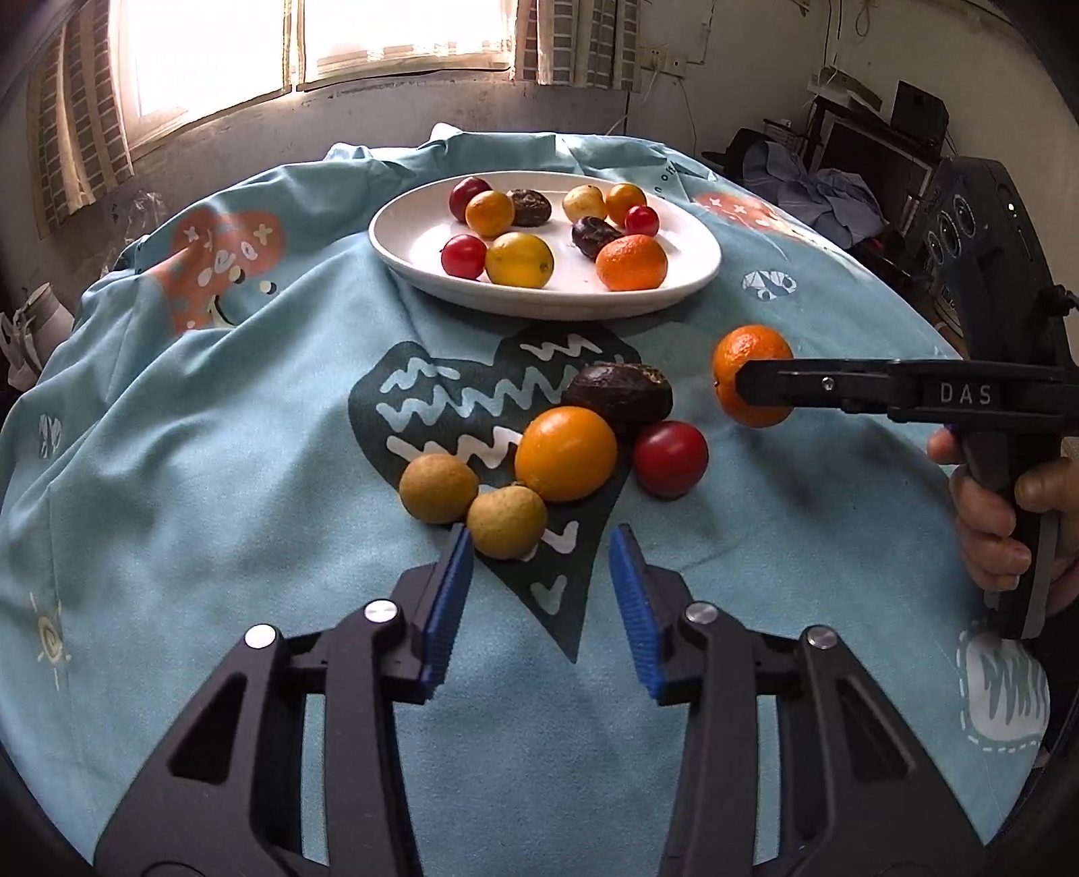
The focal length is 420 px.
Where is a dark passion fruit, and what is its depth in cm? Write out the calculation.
Position in the image: (631, 397)
Edge pixels: (581, 371), (666, 416)
Span in pixels = sqrt((666 - 581)**2 + (416 - 371)**2) = 96 px
Actual span ~ 4.0 cm
Depth = focal length * actual span / span in pixels = 420 * 4.0 / 96 = 17.5 cm
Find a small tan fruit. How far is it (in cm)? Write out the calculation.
Position in the image: (436, 488)
Edge pixels: (417, 518), (456, 458)
Span in pixels = sqrt((456 - 417)**2 + (518 - 458)**2) = 72 px
Actual span ~ 2.6 cm
Depth = focal length * actual span / span in pixels = 420 * 2.6 / 72 = 15.2 cm
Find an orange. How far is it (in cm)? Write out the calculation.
Position in the image: (567, 452)
Edge pixels: (528, 426), (605, 482)
Span in pixels = sqrt((605 - 528)**2 + (482 - 426)**2) = 95 px
Actual span ~ 3.6 cm
Depth = focal length * actual span / span in pixels = 420 * 3.6 / 95 = 15.9 cm
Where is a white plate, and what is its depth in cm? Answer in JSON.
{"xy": [413, 227], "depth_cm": 29.1}
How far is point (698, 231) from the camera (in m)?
0.289
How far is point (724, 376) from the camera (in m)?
0.163
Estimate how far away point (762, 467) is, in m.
0.180
